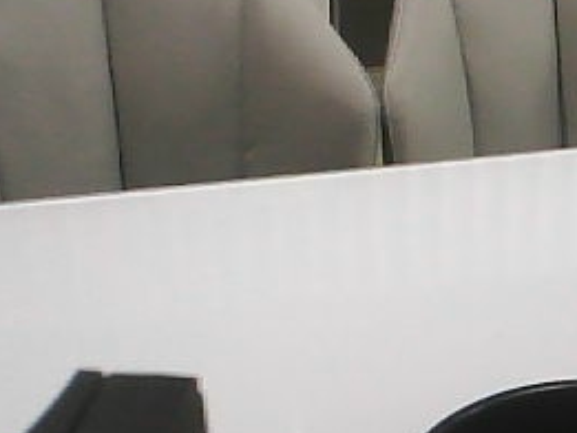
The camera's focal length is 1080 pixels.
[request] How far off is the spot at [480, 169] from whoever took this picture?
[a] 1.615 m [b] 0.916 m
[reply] [b]
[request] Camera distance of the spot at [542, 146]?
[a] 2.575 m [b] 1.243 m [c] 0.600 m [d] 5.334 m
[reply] [b]
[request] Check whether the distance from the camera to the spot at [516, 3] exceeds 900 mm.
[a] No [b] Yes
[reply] [b]
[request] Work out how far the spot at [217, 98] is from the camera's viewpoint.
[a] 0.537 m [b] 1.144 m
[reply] [b]
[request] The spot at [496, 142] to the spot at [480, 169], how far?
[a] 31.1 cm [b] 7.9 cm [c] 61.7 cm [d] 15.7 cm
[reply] [a]
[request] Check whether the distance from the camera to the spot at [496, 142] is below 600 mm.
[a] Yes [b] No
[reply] [b]
